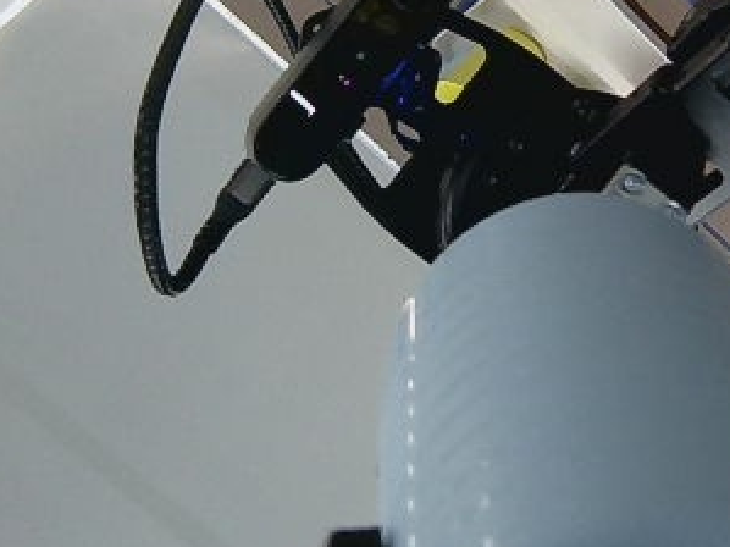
- Give me the range from the camera to pixel <42, 391>.
(1) 91.4 inches
(2) 143.2 inches
- (1) 91.4 inches
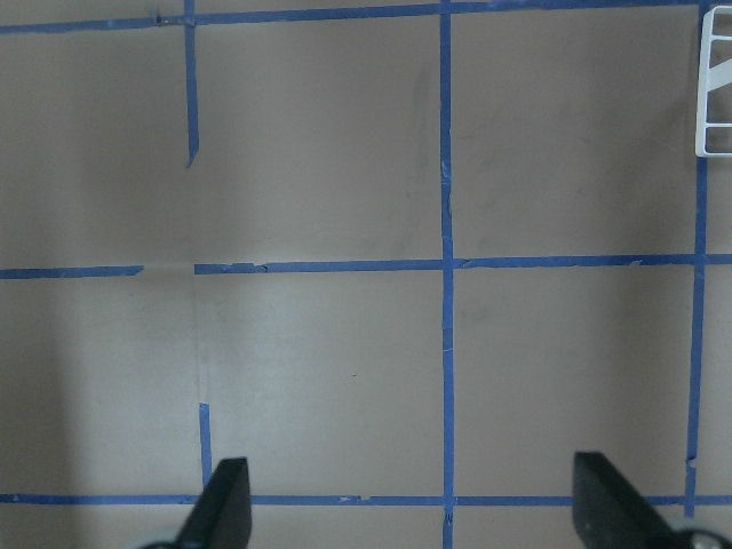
- Give me the range from the camera to pixel <669, 199>.
(1) 19.6 inches
(2) 37.9 inches
(3) 10.2 inches
(4) 73.0 inches
- (1) 19.6 inches
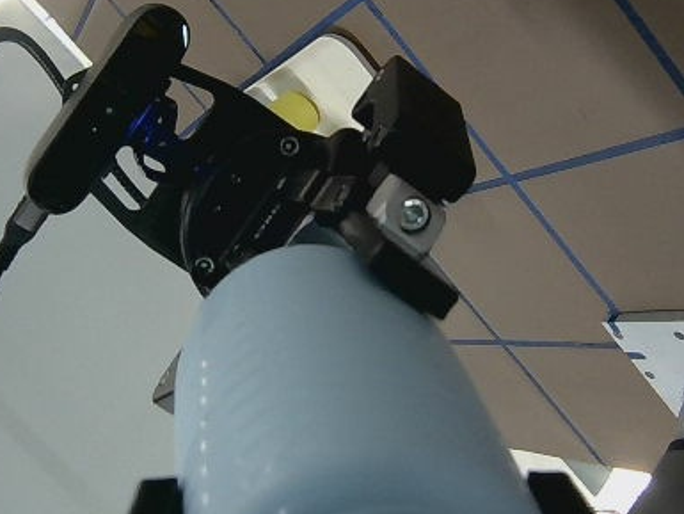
- Give me the range from the camera to pixel <613, 461>.
(1) 46.1 inches
(2) 31.7 inches
- (1) 46.1 inches
